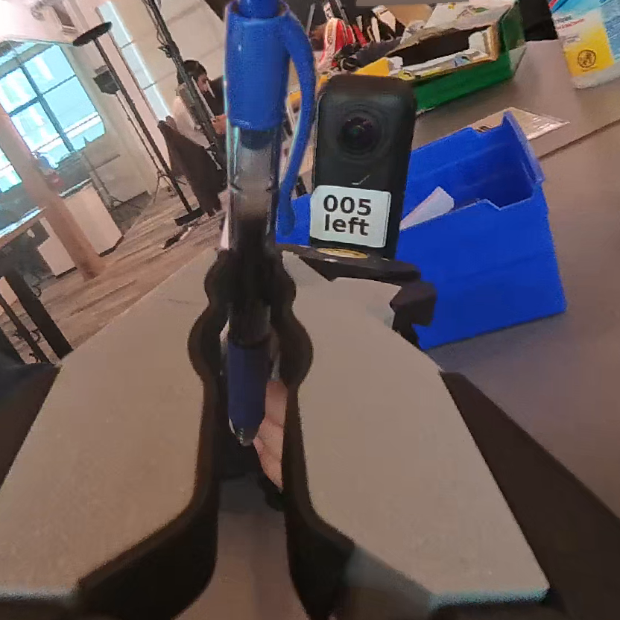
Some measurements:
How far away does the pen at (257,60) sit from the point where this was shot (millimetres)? 100 mm, roughly.
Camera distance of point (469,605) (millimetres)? I'd estimate 65 mm.
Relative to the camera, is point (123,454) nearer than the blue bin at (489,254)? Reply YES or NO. YES.
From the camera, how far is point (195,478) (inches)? 3.0 in or so.
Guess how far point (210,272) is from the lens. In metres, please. Roughly 0.119 m from the viewpoint.
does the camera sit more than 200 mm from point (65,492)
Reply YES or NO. NO.
